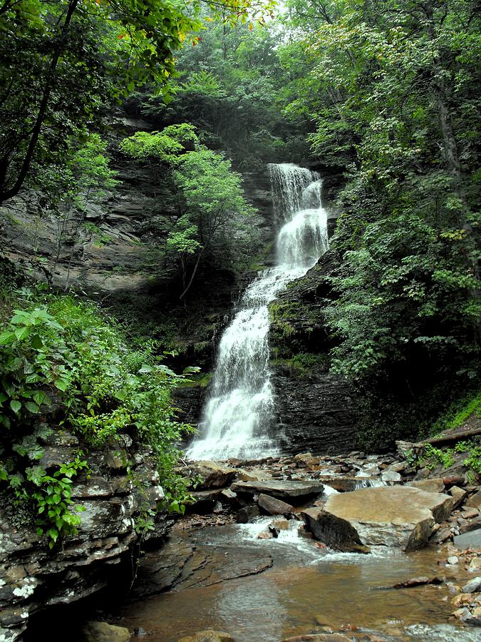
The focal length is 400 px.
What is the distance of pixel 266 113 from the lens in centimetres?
2656

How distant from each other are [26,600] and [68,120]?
6.05 metres

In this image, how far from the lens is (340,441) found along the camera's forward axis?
11648 millimetres

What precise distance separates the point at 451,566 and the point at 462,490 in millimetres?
2277

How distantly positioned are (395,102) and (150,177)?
1607cm

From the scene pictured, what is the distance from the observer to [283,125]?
1094 inches

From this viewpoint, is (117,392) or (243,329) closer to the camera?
(117,392)

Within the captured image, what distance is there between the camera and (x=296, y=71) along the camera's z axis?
2464cm

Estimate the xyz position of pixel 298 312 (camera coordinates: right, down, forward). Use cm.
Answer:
(227, -32, 1535)

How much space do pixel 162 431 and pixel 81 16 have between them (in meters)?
4.63

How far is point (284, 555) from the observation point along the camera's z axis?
5.26 meters

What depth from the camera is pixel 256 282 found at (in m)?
19.7

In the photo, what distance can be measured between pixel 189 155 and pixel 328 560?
18.3m

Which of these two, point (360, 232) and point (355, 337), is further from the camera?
point (360, 232)

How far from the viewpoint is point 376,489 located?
6.21 meters

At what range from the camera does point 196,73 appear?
2423 cm

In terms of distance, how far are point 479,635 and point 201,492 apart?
220 inches

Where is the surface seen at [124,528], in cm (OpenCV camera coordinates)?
(-100, 178, 340)

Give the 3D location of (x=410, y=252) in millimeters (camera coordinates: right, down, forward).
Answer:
(4346, -1762, 10141)

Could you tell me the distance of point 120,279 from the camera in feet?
68.5

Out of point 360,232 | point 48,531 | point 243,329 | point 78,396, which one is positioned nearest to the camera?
point 48,531

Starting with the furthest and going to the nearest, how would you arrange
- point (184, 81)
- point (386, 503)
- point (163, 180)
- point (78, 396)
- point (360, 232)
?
point (184, 81) → point (163, 180) → point (360, 232) → point (386, 503) → point (78, 396)

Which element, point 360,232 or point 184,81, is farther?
point 184,81
